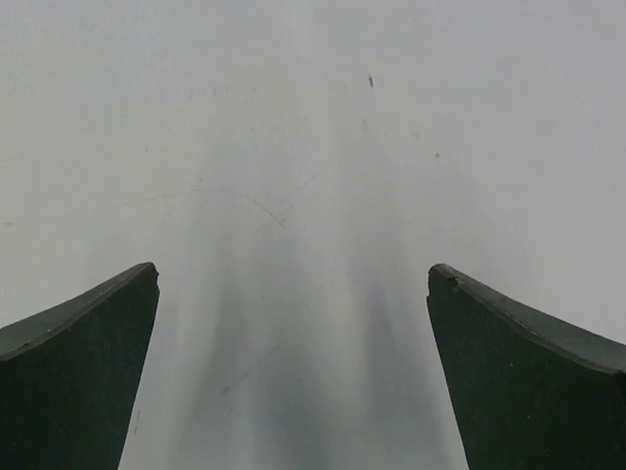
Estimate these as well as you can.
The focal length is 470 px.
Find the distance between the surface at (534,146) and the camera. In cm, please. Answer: 25.2 centimeters
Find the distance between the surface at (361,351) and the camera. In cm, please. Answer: 20.6 centimeters
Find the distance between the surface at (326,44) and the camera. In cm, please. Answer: 28.9 centimeters
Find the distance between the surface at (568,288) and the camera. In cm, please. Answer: 21.6 centimeters
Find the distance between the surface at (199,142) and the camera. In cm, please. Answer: 25.8 centimeters
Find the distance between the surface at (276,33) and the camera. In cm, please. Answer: 29.5 centimeters
